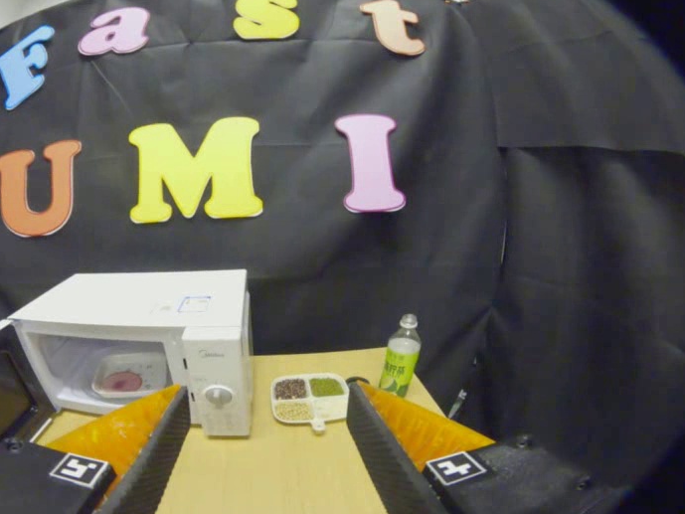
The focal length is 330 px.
Comparing the white microwave located at (x=144, y=299) with the green bottle located at (x=401, y=357), the nearer to the camera is the white microwave.
Seen from the camera, the spot at pixel (x=302, y=50) lies at a depth of 71.3 cm.
Depth comparison of the spot at pixel (x=319, y=375) and the spot at pixel (x=469, y=214): the farther is the spot at pixel (x=469, y=214).
As far as I can tell, the spot at pixel (x=184, y=41) is 61.6 cm from the camera.
Looking through the camera, the spot at pixel (x=32, y=145) is about 52.3 cm away.
The spot at pixel (x=113, y=155) lies at roughly 62.2 cm from the camera.
